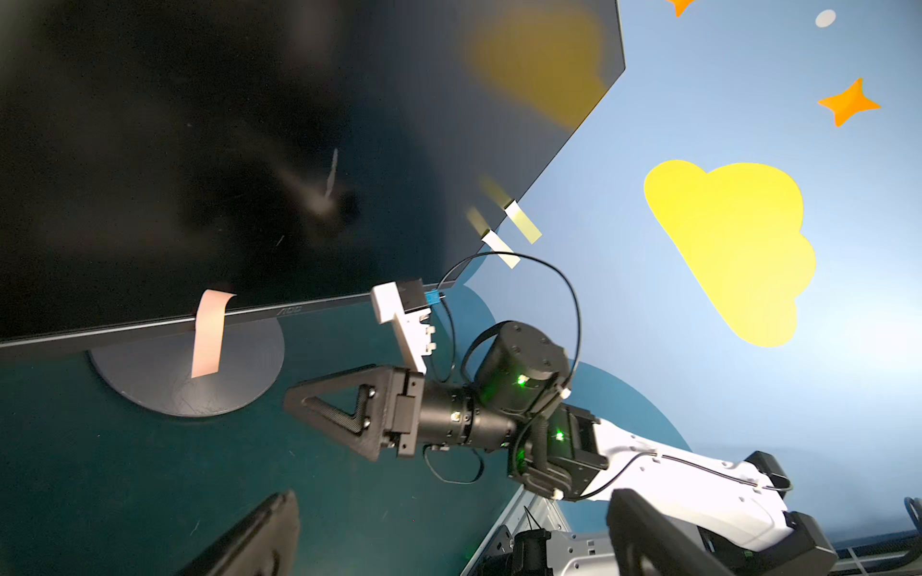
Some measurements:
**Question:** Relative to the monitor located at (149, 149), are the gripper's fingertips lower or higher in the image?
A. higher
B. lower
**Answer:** B

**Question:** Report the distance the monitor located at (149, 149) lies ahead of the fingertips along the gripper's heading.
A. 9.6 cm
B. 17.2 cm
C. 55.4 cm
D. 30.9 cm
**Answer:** A

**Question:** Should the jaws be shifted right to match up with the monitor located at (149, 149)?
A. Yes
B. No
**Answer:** B

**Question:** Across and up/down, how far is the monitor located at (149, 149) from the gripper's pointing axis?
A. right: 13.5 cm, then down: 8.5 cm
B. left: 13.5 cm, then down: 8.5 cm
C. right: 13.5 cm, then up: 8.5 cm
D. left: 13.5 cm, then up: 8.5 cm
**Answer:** D

